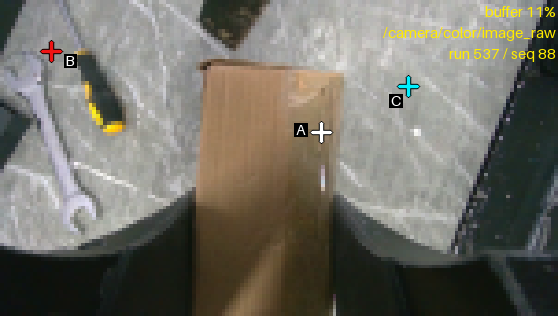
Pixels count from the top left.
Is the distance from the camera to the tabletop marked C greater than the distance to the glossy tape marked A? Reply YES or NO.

YES

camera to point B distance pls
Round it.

34 centimeters

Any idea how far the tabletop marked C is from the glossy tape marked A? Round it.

22 centimeters

